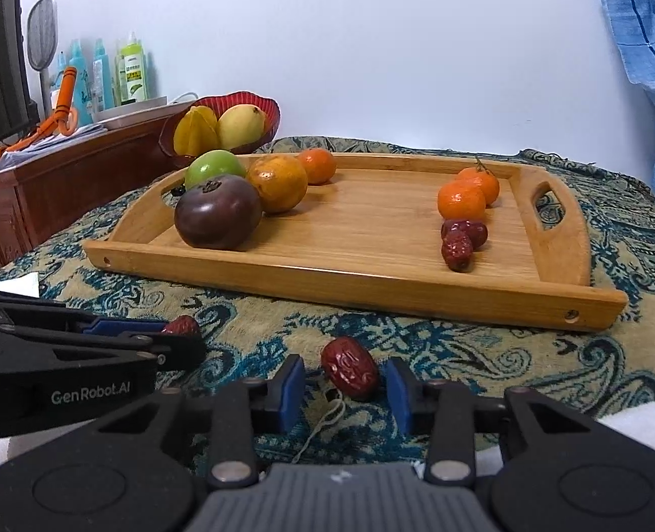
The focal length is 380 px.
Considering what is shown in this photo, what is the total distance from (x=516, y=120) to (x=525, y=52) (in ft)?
0.461

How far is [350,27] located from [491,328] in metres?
0.689

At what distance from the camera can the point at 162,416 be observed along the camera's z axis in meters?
0.072

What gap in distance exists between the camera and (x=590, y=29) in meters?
0.474

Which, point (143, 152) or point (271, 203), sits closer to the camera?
point (271, 203)

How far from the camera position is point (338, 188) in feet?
1.192

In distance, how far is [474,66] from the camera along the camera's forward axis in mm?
603

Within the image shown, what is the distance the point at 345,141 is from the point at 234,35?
18.12 inches

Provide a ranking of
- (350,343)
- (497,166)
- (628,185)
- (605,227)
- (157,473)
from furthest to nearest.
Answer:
(628,185) > (497,166) > (605,227) > (350,343) > (157,473)

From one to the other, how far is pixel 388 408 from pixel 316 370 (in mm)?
40

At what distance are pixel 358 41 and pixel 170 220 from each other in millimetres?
561

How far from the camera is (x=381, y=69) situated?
2.186ft

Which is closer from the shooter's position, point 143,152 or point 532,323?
point 532,323

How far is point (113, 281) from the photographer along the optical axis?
0.264 m

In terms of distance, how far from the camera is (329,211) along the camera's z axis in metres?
0.313

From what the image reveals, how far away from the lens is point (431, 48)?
0.614 meters

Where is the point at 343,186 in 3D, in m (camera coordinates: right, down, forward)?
(0.015, -0.079, 0.366)

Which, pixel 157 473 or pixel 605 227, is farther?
pixel 605 227

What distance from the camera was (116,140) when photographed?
1.781ft

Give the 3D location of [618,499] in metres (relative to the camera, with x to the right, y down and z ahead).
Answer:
(0.046, 0.037, 0.037)

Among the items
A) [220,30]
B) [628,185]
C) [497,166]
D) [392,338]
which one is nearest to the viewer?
[392,338]

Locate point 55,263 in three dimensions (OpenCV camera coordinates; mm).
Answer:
(-279, -4, 312)

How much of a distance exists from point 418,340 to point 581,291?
8.8 cm
